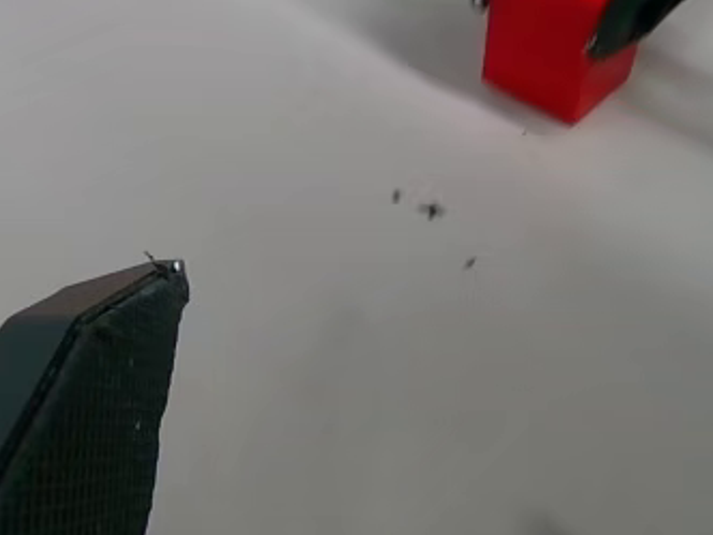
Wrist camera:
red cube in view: True.
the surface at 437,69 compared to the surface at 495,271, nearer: surface at 495,271
